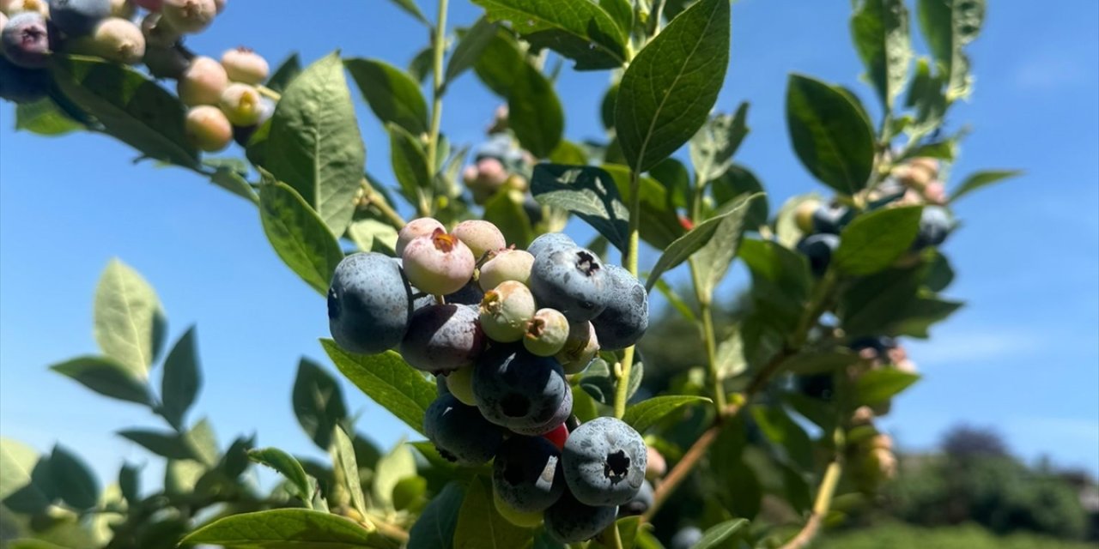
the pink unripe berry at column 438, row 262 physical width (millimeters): 11
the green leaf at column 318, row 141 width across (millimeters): 19
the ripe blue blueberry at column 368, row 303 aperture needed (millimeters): 15
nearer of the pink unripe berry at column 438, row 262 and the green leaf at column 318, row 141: pink unripe berry
